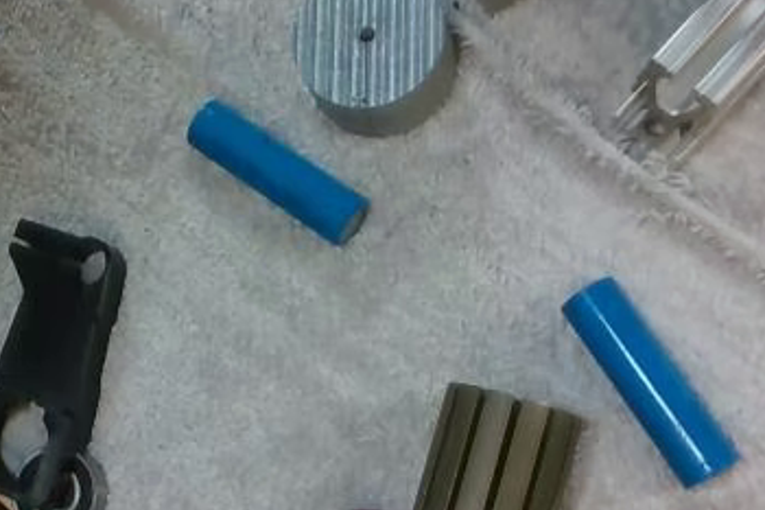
Q1. How long is the blue cylinder at 696,447 from one end to the other?
A) 0.04 metres B) 0.06 metres
A1. B) 0.06 metres

